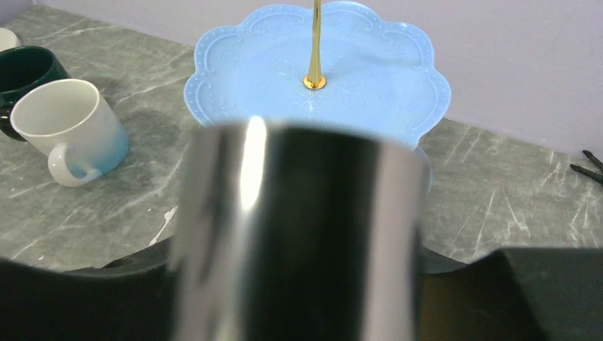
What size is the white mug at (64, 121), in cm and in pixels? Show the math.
Actual size ≈ 11.9 cm
Endpoints: (40, 86), (101, 175)
Apparent size = √((101 − 40)² + (175 − 86)²) = 108 px
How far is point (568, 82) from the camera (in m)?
0.37
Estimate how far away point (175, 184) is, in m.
0.39
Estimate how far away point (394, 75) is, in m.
0.20
